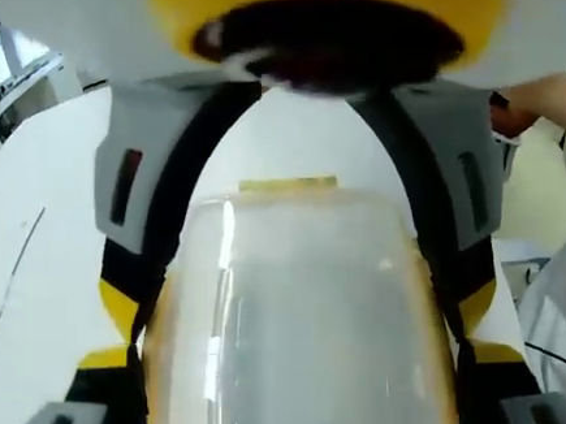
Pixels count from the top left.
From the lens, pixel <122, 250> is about 3.4 inches away.
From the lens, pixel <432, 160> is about 2.7 inches away.
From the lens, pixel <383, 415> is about 5.4 inches away.
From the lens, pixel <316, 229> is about 9.5 inches away.
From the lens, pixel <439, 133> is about 2.6 inches away.
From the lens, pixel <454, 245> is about 3.1 inches away.
